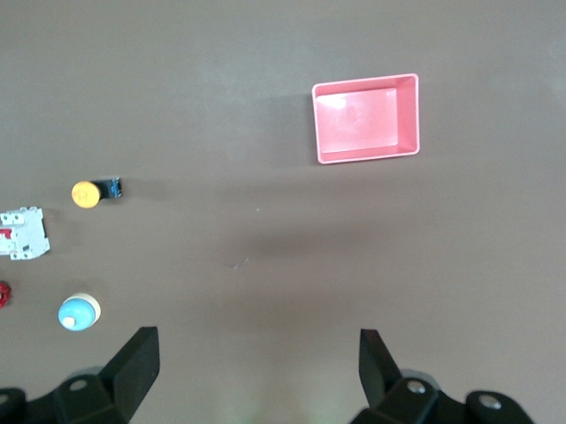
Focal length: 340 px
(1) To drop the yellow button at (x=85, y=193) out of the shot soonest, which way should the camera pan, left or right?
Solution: right
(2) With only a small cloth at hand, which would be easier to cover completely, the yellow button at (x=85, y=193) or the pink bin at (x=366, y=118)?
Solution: the yellow button
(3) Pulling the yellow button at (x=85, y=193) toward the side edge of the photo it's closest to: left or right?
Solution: left
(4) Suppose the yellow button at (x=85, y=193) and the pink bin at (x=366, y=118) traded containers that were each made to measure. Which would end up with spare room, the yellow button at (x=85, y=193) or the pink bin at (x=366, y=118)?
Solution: the yellow button
